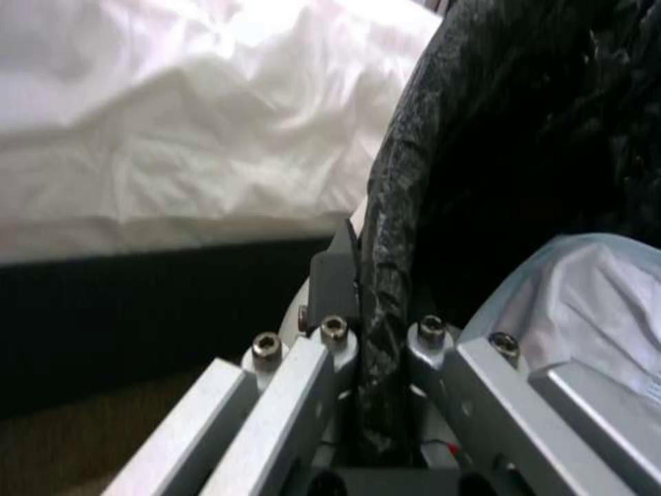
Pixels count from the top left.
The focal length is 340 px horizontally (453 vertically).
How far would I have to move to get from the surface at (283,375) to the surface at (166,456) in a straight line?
They're about 25 mm apart.
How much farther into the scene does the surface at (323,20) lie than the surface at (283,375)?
Just about 254 mm.
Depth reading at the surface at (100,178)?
262 mm or so.
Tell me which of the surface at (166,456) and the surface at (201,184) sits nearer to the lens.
The surface at (166,456).
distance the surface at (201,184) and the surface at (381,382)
It comes to 267 mm.
